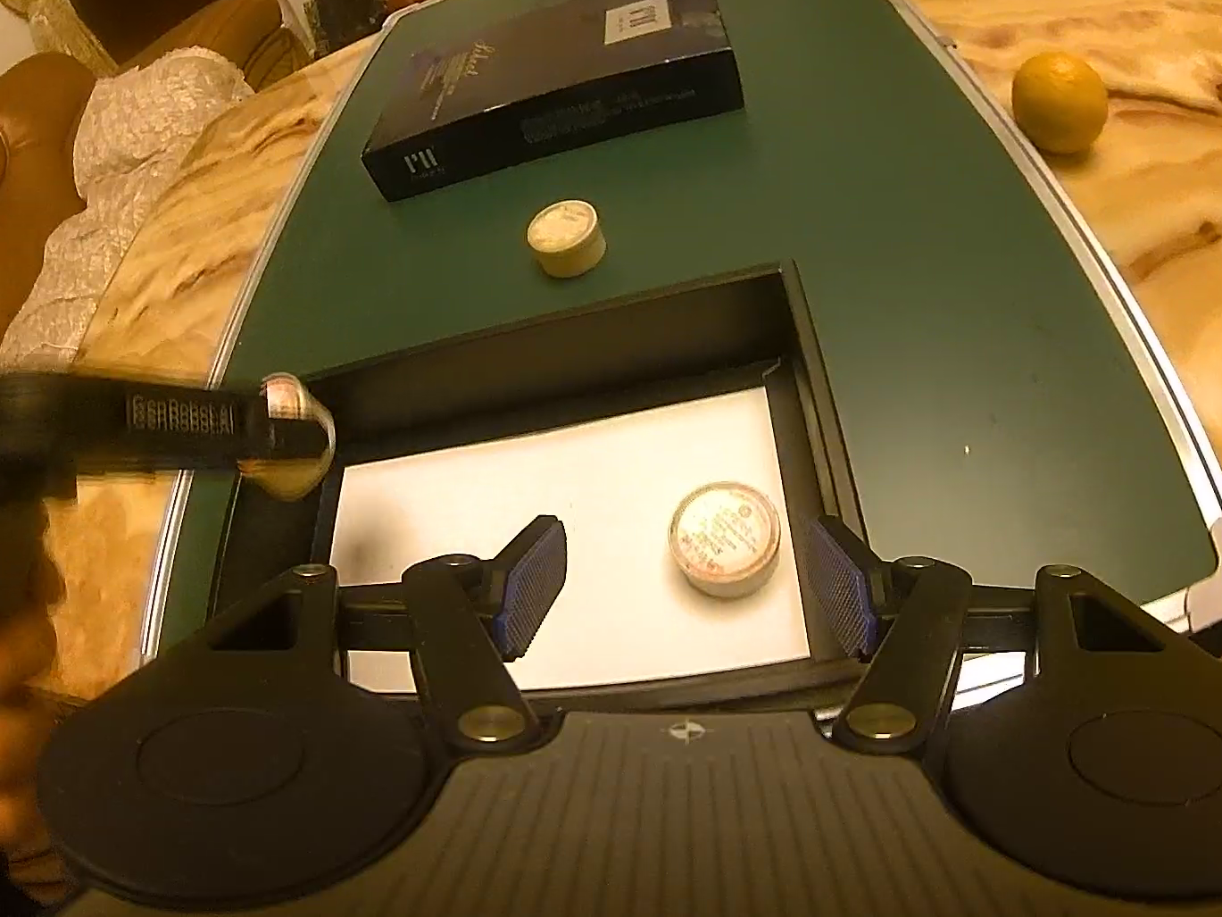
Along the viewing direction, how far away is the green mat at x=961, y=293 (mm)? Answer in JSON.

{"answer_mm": 299}

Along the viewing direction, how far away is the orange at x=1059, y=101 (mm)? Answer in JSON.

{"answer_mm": 319}

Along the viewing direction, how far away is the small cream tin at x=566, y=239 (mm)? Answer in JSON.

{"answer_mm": 344}

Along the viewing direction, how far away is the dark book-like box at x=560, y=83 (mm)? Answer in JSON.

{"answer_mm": 401}

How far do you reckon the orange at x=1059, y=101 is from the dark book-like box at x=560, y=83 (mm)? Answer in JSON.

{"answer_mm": 311}

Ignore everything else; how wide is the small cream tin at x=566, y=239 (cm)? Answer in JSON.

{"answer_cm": 4.0}

